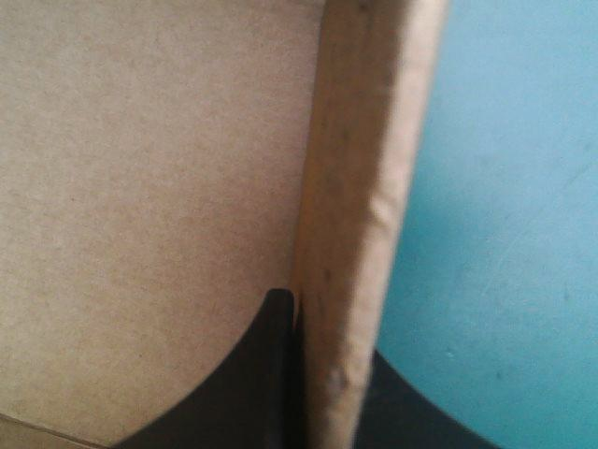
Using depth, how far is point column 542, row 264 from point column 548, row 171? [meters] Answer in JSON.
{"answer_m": 0.034}
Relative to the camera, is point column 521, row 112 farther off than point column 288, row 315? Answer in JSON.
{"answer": true}
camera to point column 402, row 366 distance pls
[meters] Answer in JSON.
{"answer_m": 0.185}
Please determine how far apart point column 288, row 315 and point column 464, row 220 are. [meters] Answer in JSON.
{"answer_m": 0.097}
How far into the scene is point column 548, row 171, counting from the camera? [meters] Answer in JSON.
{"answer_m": 0.167}
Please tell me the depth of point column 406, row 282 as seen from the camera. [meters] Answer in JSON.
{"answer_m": 0.180}
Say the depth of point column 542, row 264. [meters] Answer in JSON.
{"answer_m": 0.170}
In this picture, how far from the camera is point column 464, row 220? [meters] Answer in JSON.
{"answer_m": 0.174}
